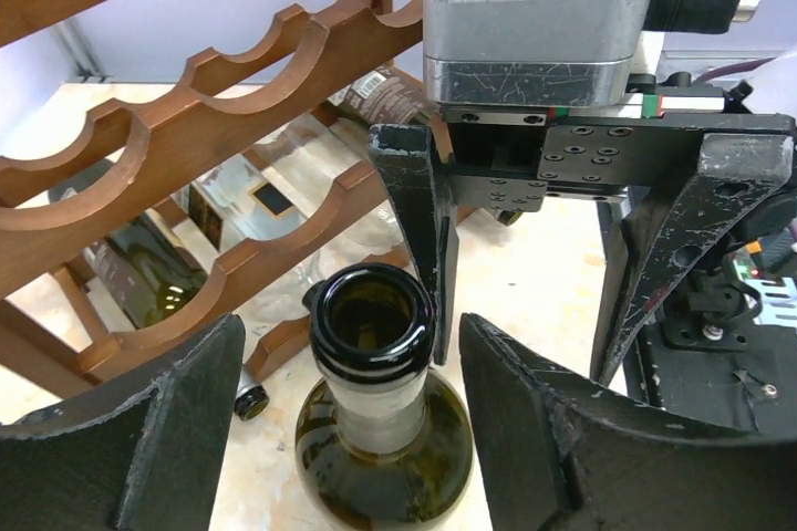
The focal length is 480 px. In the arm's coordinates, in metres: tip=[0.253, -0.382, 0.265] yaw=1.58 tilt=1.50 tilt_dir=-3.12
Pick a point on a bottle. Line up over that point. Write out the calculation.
Bottle: at (382, 423)
Spot straight below the gripper: (401, 490)
Error right in the image ≈ 0.009 m (measured parallel to the ground, though from here the point appears left of the landing spot)
Error up in the image ≈ -0.030 m (measured parallel to the ground, though from here the point appears above the landing spot)
Image right, in the arm's axes = (cos(yaw), sin(yaw)) = (cos(1.58), sin(1.58)) = (-0.009, 1.000)
Image up, in the arm's axes = (-sin(yaw), cos(yaw)) = (-1.000, -0.009)
Move = error right * image right + error up * image up = 0.009 * (-0.009, 1.000) + (-0.030) * (-1.000, -0.009) = (0.030, 0.009) m
Target = tip + move = (0.253, -0.382) + (0.030, 0.009) = (0.283, -0.373) m
Length of the move = sqrt(0.030^2 + 0.009^2) = 0.031 m
Lined up already (within 0.02 m)? 0.031 >= 0.02, so no
